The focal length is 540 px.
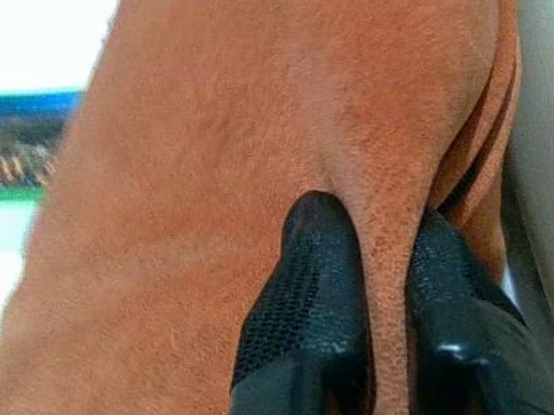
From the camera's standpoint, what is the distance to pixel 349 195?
0.079 m

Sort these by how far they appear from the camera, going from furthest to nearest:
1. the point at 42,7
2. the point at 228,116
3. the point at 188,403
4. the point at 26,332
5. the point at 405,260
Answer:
the point at 42,7 > the point at 26,332 > the point at 228,116 > the point at 188,403 > the point at 405,260

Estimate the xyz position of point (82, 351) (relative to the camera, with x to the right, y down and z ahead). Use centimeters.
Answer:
(-4.3, 3.2, 12.8)

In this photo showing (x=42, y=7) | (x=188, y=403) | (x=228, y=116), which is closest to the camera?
(x=188, y=403)

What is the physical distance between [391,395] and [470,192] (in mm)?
45

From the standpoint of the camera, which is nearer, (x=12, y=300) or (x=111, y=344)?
(x=111, y=344)

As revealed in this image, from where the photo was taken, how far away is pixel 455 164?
0.303 feet

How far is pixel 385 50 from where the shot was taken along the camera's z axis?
90 mm

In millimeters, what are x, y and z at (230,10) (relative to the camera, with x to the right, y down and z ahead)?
(-11, -48, 131)

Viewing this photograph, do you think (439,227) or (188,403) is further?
(188,403)

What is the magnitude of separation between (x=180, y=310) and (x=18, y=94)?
30.9 cm

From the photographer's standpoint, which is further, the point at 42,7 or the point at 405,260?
the point at 42,7

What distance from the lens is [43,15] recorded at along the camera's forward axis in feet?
1.383

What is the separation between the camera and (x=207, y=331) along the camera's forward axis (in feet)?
0.355

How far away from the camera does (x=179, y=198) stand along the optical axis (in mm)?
131

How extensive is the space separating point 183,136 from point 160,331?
47 mm

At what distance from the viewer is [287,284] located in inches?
2.79

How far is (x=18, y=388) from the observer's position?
13.6 cm

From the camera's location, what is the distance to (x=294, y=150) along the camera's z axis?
0.348 ft

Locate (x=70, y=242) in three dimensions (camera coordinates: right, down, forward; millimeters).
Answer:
(-56, 9, 154)

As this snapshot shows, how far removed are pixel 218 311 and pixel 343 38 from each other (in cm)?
5.8

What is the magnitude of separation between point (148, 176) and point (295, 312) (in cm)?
8.3

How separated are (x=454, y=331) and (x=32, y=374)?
0.109 meters
